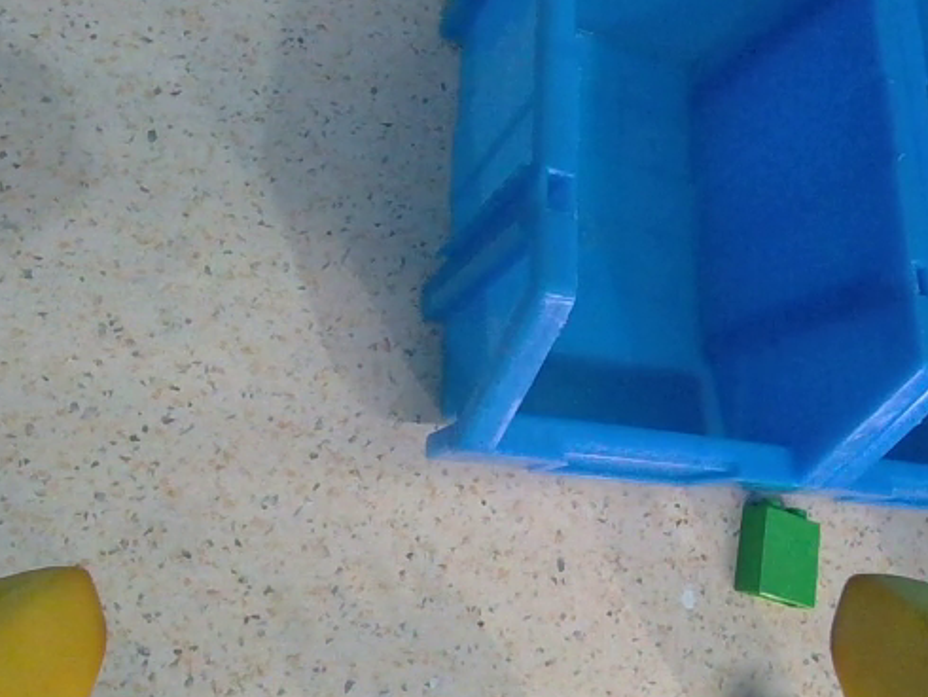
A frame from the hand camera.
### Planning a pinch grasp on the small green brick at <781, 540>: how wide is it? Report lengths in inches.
approximately 1.4 inches

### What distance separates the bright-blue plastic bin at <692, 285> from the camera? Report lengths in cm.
approximately 35.5 centimeters

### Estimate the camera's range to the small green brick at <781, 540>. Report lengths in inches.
approximately 12.7 inches

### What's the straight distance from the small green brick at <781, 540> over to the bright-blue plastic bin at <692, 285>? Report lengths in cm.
approximately 12.3 centimeters

